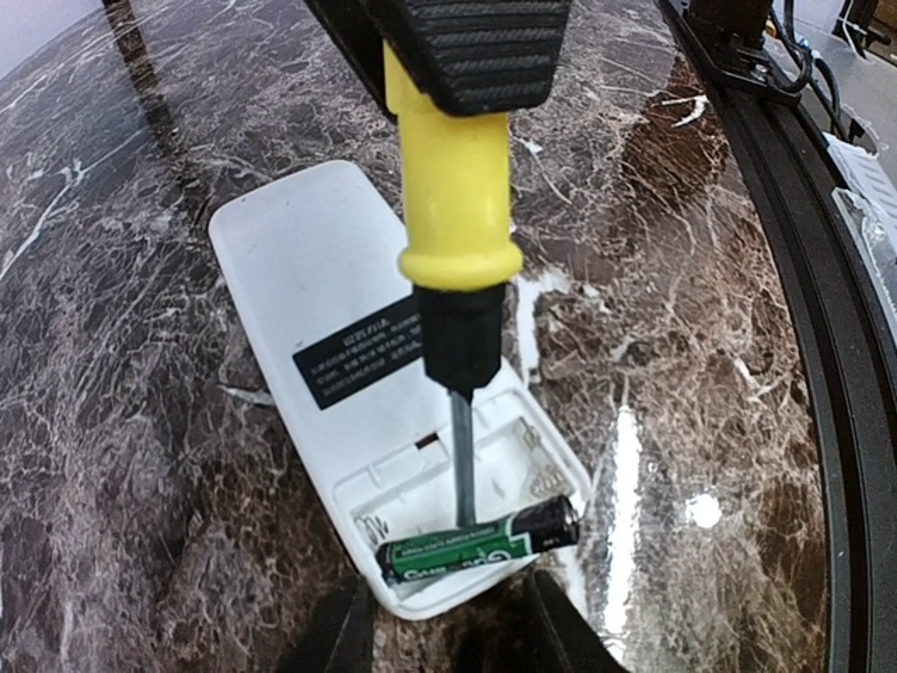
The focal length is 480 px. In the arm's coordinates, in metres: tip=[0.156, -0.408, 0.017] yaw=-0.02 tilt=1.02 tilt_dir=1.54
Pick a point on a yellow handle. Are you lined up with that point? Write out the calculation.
Yellow handle: pixel (456, 157)
Spot straight below the gripper: (448, 593)
Offset right in the picture ≈ 0.001 m
Offset up in the picture ≈ 0.046 m
Picture right, in the arm's axes = (cos(yaw), sin(yaw)) = (cos(-0.02), sin(-0.02)) = (1.000, -0.020)
Picture up, in the arm's axes = (-sin(yaw), cos(yaw)) = (0.020, 1.000)
Move = offset right × picture right + offset up × picture up = 0.001 × (1.000, -0.020) + 0.046 × (0.020, 1.000) = (0.002, 0.046) m
New position = tip + move = (0.156, -0.408) + (0.002, 0.046) = (0.158, -0.362) m
Distance to move = √(0.002² + 0.046²) = 0.046 m
Lined up (within 0.02 m)? 0.046 ≥ 0.02, so no
